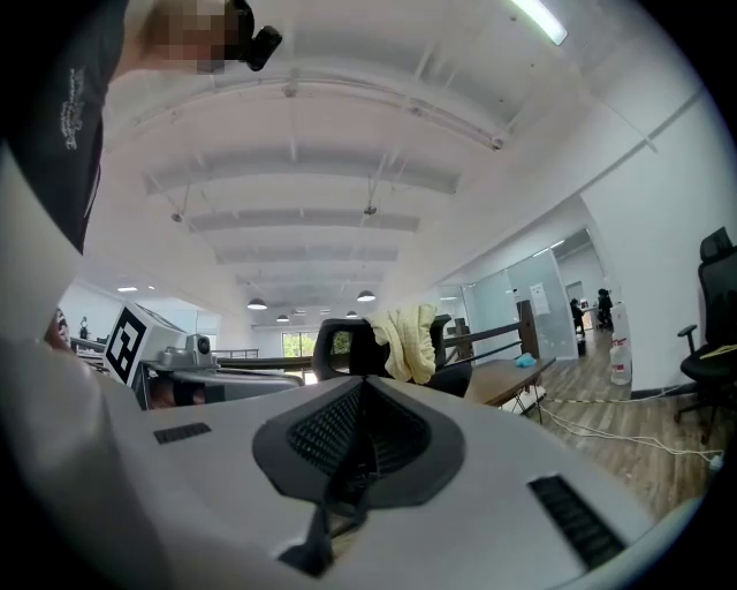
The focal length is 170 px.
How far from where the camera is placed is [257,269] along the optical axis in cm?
473.0

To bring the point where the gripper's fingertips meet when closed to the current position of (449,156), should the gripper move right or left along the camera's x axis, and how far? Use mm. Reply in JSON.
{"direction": "right", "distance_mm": 1305}

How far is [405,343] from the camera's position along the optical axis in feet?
0.73

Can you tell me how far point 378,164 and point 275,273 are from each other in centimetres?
439.3

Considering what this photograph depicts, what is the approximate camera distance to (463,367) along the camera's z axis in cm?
43.4

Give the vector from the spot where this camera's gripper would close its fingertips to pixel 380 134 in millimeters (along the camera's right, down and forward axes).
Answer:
(165, -2286, 1843)

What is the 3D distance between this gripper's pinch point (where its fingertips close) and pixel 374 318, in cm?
16.4

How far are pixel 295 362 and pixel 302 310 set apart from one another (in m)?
5.77

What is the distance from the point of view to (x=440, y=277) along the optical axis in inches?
153.07

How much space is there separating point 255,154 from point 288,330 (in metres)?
5.70

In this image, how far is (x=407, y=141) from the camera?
2.05 meters

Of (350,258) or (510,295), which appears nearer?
(510,295)

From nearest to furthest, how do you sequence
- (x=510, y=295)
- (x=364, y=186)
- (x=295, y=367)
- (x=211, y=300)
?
(x=295, y=367), (x=364, y=186), (x=510, y=295), (x=211, y=300)

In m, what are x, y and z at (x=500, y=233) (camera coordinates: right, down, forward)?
(2.044, -0.927, 2.267)

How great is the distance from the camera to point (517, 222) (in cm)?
194.4

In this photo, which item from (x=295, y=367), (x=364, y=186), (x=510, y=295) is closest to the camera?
(x=295, y=367)

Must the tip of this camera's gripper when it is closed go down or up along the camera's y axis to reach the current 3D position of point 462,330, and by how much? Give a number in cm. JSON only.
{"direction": "down", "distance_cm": 67.4}

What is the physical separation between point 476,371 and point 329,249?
4.39 meters

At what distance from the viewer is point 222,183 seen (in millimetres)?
2237

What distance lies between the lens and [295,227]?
12.135ft

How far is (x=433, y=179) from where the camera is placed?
276.2 cm

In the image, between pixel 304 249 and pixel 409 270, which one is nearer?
pixel 304 249

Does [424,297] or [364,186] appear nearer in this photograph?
[364,186]

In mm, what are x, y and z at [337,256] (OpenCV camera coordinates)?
(-922, -1069, 5010)

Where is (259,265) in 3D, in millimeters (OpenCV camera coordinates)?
(-3221, -797, 4597)

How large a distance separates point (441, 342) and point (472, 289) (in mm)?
5276

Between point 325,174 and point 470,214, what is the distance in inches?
103.27
